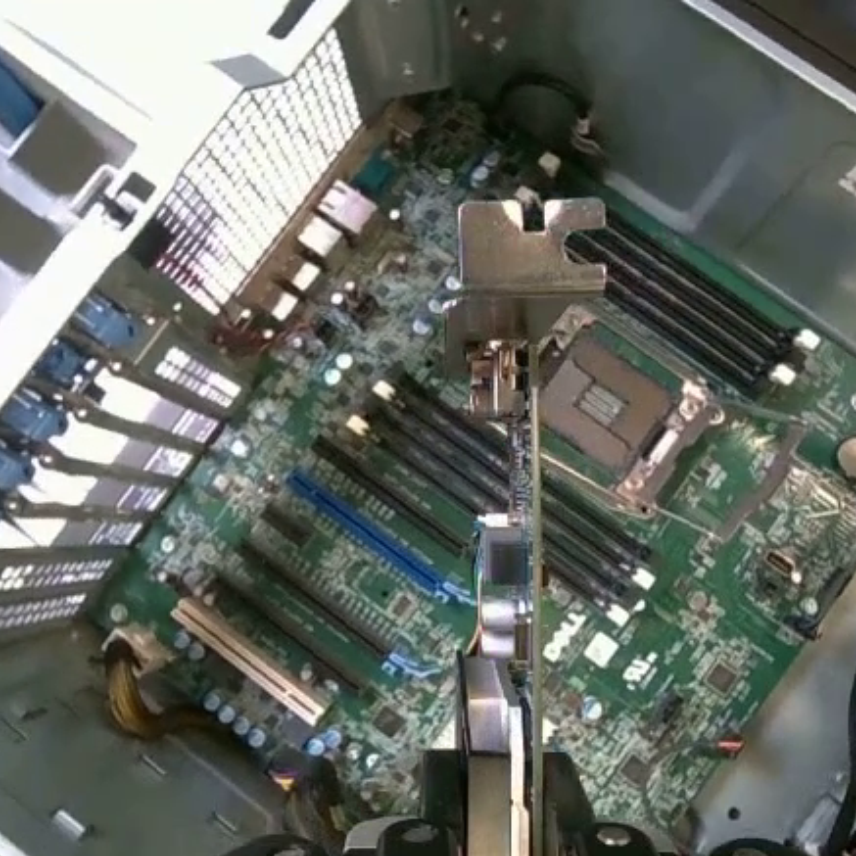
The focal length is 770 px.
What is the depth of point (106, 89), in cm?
42.6
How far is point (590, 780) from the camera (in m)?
0.353
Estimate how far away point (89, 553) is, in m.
0.339
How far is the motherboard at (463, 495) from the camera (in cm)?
36.7
